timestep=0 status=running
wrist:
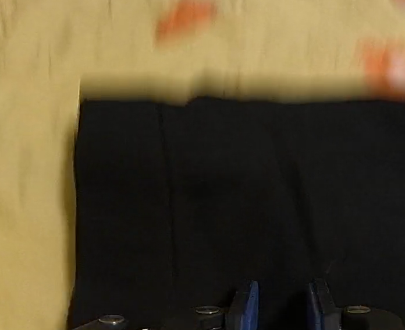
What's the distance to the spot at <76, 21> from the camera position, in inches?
13.9 inches

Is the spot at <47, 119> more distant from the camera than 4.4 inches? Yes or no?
yes

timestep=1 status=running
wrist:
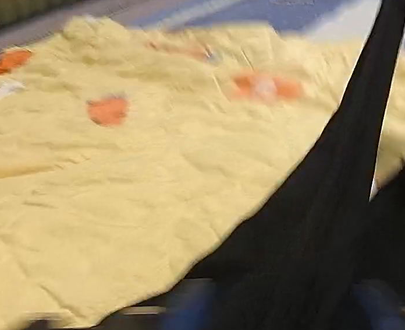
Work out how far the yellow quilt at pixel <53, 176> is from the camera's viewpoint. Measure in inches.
14.7 inches

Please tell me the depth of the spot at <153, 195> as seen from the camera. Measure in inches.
13.3 inches

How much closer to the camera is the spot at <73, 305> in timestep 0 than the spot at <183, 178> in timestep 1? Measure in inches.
7.7 inches

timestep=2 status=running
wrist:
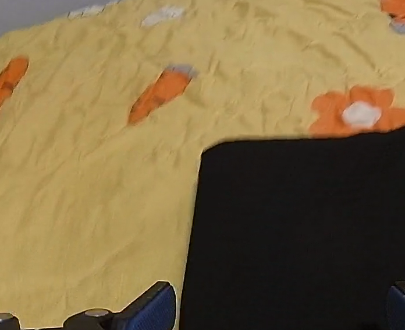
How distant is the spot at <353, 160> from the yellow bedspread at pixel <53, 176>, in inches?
9.8 inches

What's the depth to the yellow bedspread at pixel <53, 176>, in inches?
14.4 inches

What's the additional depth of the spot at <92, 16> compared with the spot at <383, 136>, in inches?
16.5 inches

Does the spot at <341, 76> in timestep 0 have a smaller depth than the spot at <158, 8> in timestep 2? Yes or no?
yes

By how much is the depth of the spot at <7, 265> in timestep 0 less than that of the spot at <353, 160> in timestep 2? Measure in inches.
3.5 inches

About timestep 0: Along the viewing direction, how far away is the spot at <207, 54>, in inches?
12.9 inches

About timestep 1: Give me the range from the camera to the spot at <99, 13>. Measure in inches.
50.7 inches

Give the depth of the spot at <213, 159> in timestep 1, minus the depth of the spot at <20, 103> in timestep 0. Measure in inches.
4.3 inches

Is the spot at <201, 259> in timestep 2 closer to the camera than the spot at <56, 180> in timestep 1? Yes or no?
yes

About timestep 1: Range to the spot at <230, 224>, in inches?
11.7 inches

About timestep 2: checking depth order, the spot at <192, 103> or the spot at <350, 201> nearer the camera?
the spot at <350, 201>

